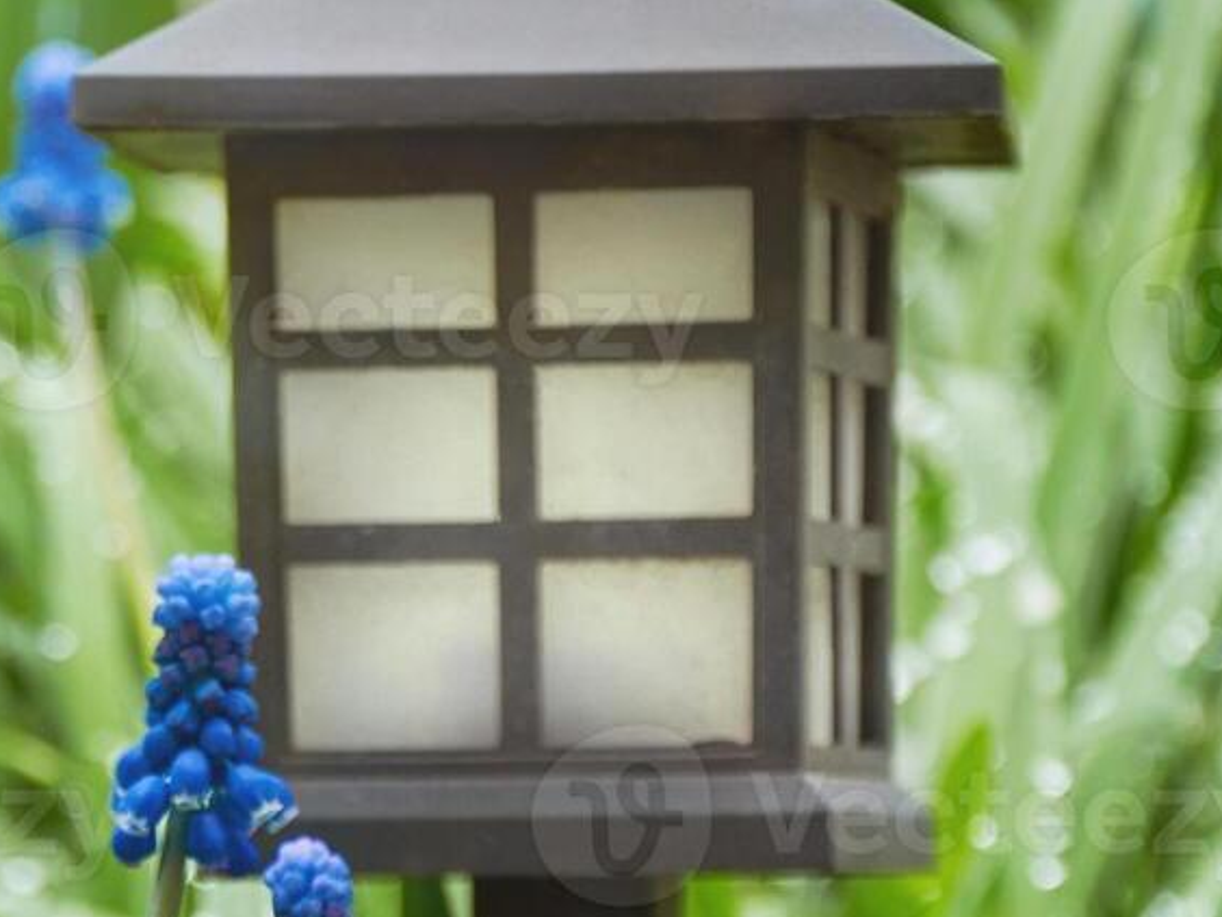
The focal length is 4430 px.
Give me the longest visible dimension of the blue muscari flower at 200,729. Answer in a sentence.
Physically, the blue muscari flower at 200,729 is about 3.9 centimeters in length.
